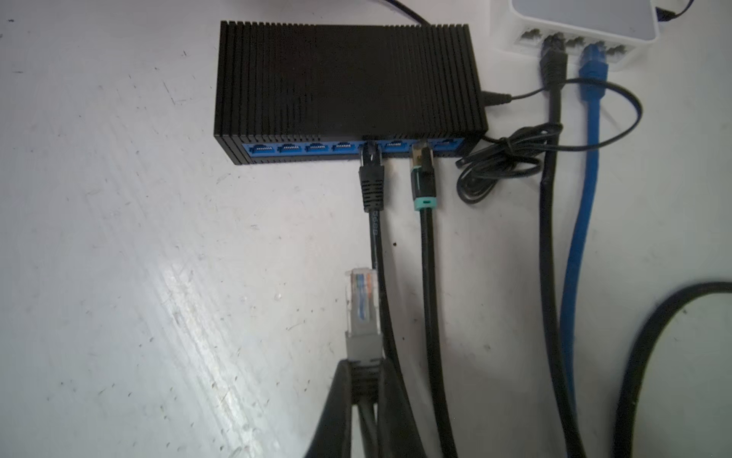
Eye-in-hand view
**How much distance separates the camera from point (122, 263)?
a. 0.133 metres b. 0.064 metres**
a

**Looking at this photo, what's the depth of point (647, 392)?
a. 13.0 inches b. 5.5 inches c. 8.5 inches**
b

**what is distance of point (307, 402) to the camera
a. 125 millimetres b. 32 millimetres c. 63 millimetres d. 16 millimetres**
a

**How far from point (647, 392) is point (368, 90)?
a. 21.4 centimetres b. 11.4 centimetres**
a

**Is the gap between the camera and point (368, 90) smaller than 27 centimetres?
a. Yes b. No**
a

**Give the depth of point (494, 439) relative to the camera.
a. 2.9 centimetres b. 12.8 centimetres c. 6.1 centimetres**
b

